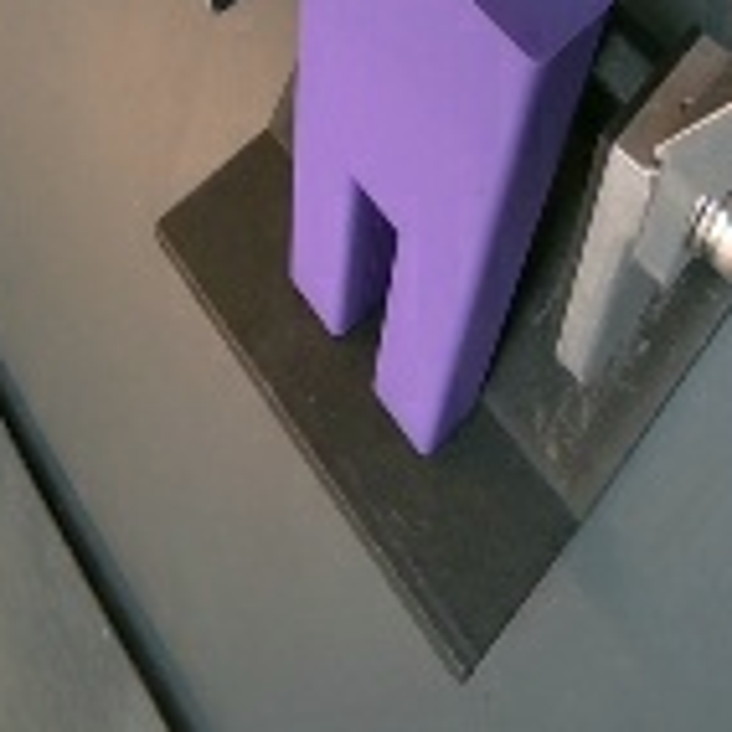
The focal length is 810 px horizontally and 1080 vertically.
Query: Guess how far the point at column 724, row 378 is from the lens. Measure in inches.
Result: 7.1 in.
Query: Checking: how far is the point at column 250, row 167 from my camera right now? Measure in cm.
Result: 22.7 cm.
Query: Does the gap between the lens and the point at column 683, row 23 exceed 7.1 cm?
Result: Yes.
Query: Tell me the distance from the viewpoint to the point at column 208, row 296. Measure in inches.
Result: 8.3 in.
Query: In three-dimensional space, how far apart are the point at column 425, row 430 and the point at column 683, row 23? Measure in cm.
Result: 9.1 cm.
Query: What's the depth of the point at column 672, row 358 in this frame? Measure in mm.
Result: 180 mm.
